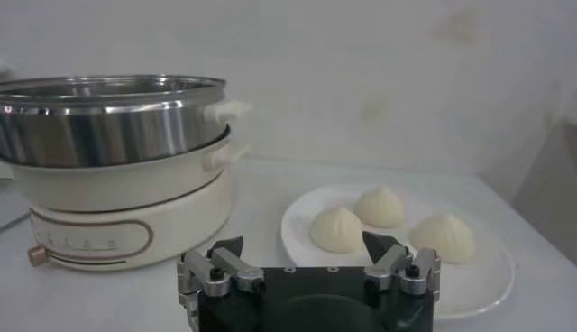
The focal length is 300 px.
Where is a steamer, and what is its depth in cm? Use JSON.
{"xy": [117, 171], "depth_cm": 32.5}
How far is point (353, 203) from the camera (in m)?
0.545
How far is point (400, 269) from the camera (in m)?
0.162
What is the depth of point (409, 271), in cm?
15.2
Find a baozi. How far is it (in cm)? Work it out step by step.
Position in the image: (337, 229)
Endpoints: (310, 230), (362, 230)
Apparent size = 362 - 310 = 52 px
True size ≈ 7.7 cm
Depth = focal length · true size / apparent size = 300 · 7.7 / 52 = 44.4 cm
